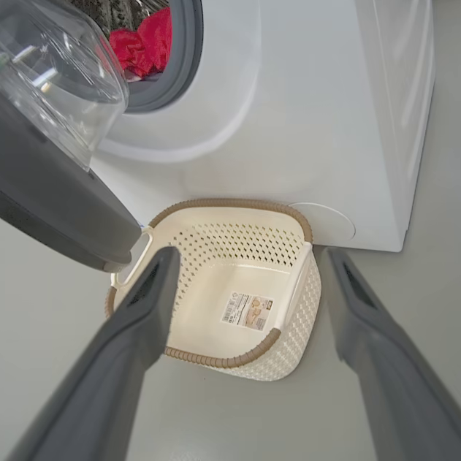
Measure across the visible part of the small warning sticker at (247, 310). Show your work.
Physical size ≈ 7.7 cm
Endpoints: (225, 305), (268, 315)
Size in pixels = √((268 − 225)² + (315 − 305)²) = 44 px
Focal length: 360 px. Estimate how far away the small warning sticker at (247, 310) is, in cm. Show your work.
Distance = focal length × physical size ÷ size in pixels = 360 × 7.7 ÷ 44 = 63.0 cm
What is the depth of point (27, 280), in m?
0.932
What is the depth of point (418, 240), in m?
0.554
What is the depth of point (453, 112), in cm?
67.6
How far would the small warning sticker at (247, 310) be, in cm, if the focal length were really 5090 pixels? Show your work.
Distance = focal length × physical size ÷ size in pixels = 5090 × 7.7 ÷ 44 = 890.8 cm
